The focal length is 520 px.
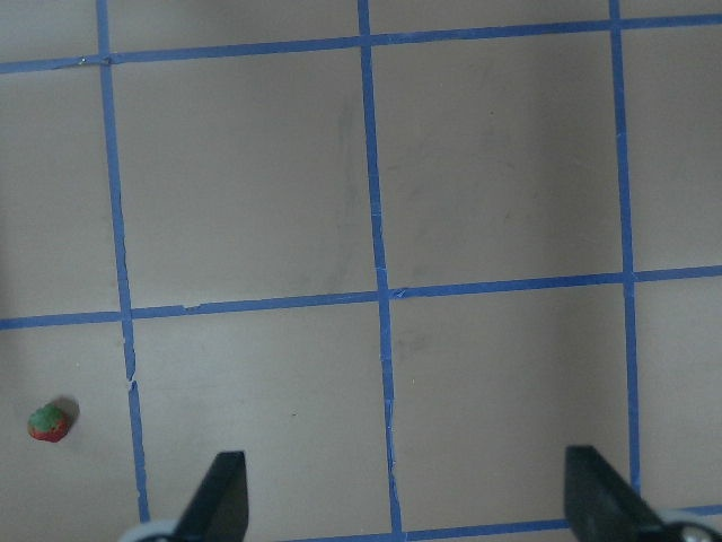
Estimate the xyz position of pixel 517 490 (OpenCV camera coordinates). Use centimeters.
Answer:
(15.0, 21.2, 50.9)

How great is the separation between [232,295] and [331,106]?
20.0cm

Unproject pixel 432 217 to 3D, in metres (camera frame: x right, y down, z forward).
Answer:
(0.066, -0.053, 0.496)

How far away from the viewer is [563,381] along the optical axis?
50.5 centimetres

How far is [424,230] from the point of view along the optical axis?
1.629 feet

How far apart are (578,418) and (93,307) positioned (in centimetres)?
47.6

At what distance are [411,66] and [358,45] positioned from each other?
53 mm

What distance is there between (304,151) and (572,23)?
0.279 metres

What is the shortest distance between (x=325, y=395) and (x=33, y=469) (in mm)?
289

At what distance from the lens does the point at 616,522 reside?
0.379 ft

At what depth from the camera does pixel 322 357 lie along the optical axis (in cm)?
50.0

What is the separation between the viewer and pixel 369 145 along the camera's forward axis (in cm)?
49.2

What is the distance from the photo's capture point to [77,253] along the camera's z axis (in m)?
0.492

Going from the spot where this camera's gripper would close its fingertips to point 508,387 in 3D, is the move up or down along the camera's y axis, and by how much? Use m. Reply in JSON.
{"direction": "down", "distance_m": 0.053}

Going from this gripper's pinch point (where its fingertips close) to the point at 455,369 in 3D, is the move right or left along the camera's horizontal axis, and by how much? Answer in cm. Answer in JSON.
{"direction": "right", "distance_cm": 7.7}

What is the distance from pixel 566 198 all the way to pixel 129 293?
42.4 cm

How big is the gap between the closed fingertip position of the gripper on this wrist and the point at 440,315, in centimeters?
34.6

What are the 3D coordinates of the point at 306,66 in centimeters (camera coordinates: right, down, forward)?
(-5.2, -19.2, 48.7)

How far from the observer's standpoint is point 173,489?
1.650ft

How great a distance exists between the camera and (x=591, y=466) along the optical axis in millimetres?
131

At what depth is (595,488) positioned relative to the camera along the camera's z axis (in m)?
0.126

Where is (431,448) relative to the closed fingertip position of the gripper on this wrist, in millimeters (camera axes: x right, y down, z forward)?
(54, 112, 345)
